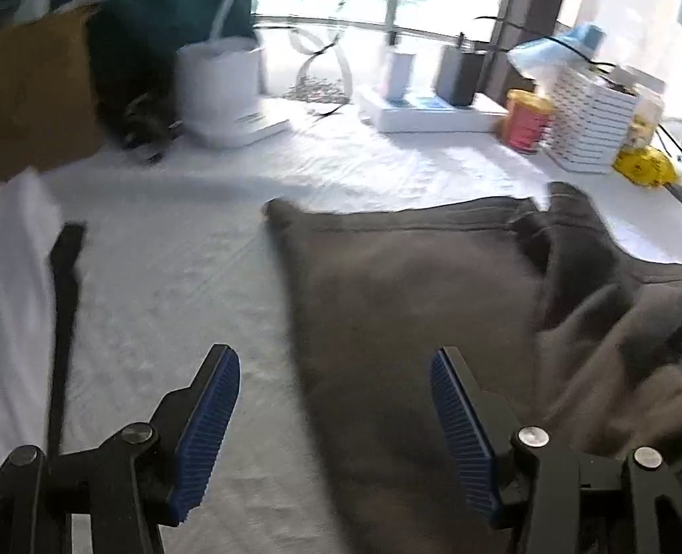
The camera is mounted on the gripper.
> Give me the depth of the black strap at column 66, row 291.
About 19.7 centimeters
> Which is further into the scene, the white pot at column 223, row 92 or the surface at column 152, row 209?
The white pot at column 223, row 92
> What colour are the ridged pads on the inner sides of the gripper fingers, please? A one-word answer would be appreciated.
Blue
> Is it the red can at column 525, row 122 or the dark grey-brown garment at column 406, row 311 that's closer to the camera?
The dark grey-brown garment
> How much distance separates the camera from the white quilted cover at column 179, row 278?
About 22.7 centimeters
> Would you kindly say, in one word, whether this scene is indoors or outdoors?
Indoors
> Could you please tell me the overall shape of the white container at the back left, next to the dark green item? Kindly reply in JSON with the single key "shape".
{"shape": "cylindrical"}
